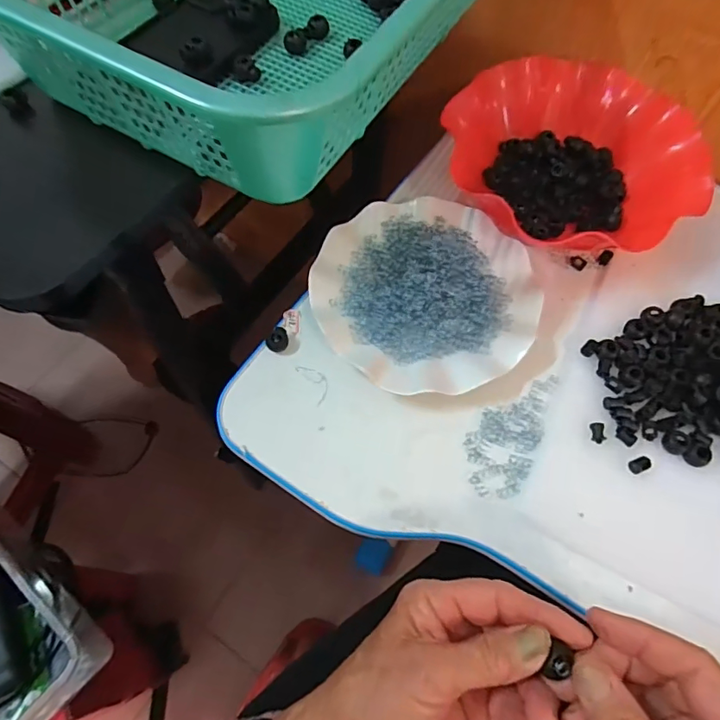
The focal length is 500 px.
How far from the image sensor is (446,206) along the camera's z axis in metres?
0.448

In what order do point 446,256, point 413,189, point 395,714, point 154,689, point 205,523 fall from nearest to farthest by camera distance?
point 395,714 < point 446,256 < point 413,189 < point 154,689 < point 205,523

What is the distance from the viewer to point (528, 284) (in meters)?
0.417

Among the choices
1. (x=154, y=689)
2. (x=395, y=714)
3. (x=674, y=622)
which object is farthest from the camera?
(x=154, y=689)

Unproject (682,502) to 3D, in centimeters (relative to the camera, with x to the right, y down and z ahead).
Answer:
(22.6, 10.0, 34.8)

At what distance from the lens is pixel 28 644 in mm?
560

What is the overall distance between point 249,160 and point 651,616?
15.26 inches

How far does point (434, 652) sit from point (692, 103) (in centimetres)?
52.1

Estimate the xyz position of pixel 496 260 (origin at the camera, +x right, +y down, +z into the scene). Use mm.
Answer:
(118, -86, 430)

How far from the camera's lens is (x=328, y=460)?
36.5 cm

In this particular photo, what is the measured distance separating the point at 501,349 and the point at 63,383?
3.787ft

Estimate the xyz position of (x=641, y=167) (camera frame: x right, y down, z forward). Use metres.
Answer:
(0.274, -0.188, 0.485)

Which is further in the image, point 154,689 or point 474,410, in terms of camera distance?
point 154,689

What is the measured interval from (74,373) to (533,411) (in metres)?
1.180

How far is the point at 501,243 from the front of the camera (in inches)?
17.01

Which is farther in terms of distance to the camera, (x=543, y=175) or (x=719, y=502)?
(x=543, y=175)

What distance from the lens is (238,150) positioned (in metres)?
0.297

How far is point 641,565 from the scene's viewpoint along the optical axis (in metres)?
0.335

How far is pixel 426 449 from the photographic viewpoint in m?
0.367

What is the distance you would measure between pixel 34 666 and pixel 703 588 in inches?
26.41

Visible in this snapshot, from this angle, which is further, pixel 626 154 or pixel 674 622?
pixel 626 154

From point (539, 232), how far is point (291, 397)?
264 mm

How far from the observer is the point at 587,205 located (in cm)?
47.1
